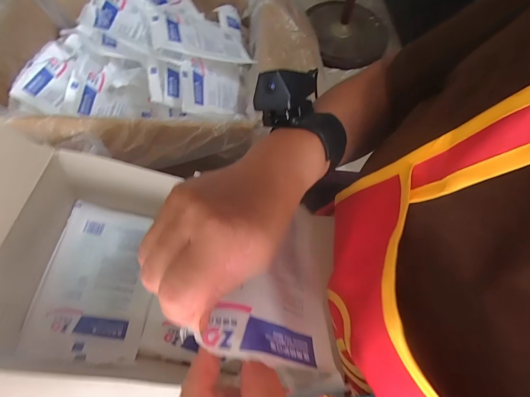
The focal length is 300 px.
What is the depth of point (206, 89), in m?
0.559
